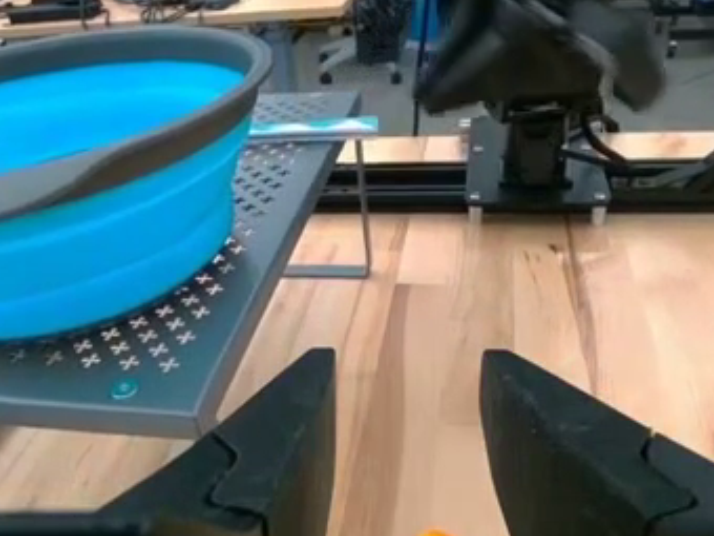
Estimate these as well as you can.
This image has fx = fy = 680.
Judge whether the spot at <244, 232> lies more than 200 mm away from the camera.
Yes.
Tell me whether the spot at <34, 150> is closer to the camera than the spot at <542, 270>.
Yes.
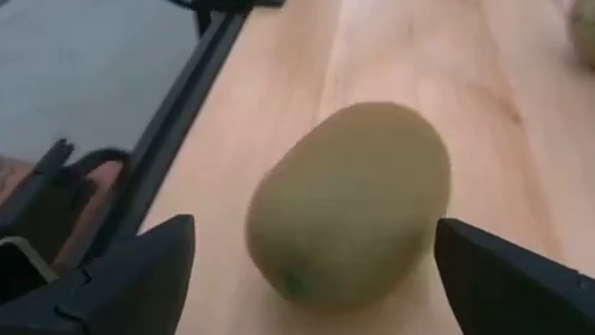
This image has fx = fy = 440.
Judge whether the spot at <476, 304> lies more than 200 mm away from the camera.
No.
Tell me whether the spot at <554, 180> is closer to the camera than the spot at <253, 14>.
Yes.
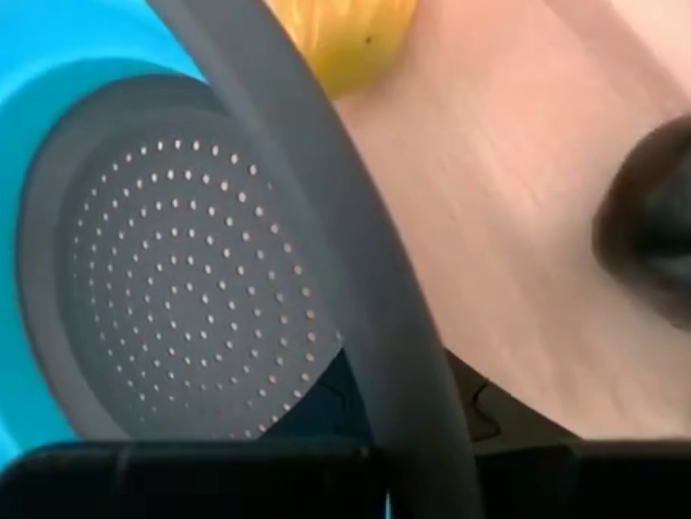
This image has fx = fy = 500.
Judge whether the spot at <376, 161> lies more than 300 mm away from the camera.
No.
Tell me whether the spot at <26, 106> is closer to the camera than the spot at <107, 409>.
Yes.
